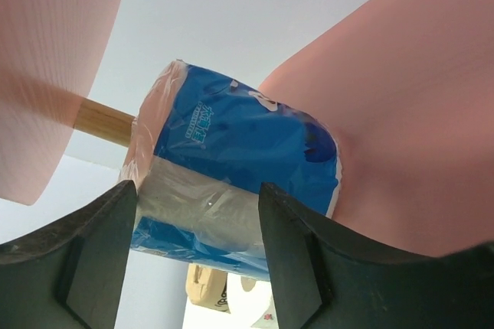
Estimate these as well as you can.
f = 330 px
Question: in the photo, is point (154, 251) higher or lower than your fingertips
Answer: In the photo, point (154, 251) appears lower than the fingertips.

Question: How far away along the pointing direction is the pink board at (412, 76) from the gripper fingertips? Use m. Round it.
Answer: Close to 0.05 m.

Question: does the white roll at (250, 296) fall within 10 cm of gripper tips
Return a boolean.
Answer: false

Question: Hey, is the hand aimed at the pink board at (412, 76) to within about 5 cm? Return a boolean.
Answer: false

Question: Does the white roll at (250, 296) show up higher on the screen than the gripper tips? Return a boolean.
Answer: False.

